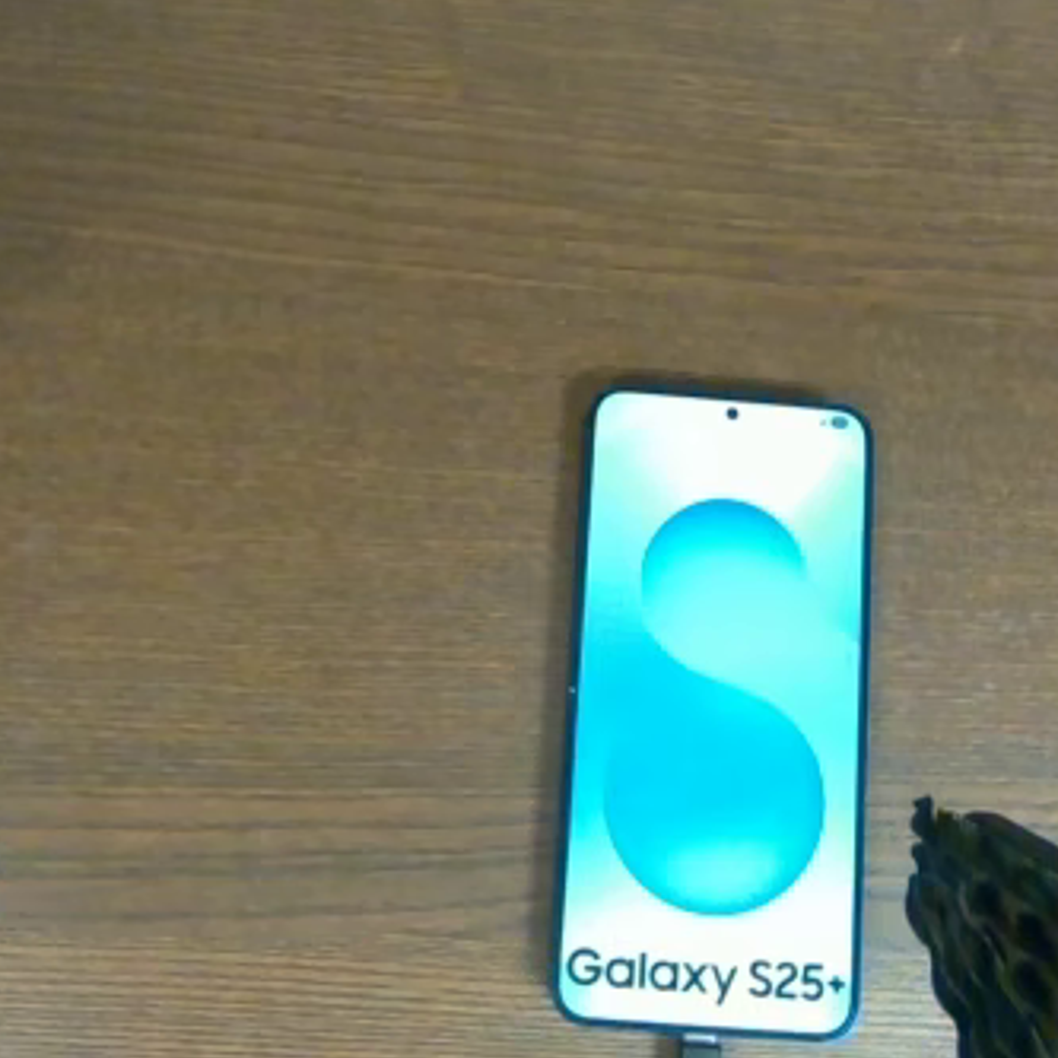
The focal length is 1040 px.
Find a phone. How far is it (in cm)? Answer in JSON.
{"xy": [713, 783], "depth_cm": 25.8}
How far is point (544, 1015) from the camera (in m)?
0.255
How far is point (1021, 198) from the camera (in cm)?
29.8
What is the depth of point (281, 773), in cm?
26.0
